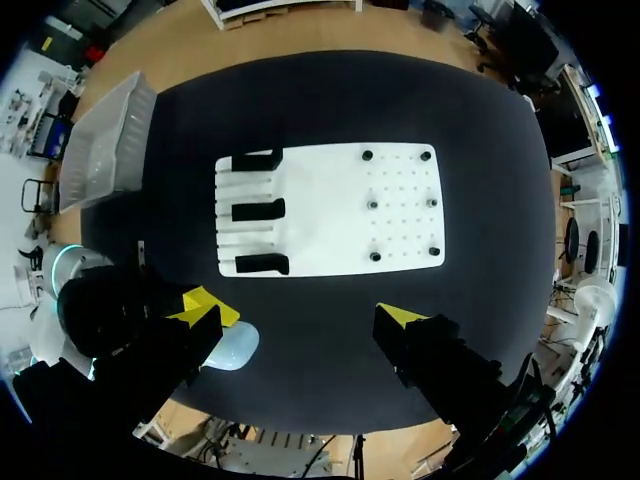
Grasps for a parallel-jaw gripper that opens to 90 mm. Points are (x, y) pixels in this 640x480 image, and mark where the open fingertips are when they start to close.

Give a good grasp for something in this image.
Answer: [[265, 244], [267, 278]]

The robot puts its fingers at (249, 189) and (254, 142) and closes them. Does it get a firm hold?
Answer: Yes

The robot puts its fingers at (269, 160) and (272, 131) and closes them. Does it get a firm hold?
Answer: No

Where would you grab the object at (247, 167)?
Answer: [[260, 180], [261, 149]]

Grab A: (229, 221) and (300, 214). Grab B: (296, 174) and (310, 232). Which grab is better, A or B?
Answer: A

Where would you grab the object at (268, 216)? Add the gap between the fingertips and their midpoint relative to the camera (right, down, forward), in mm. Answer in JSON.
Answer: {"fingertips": [[262, 194], [263, 229]], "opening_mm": 42, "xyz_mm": [-52, -26, 247]}

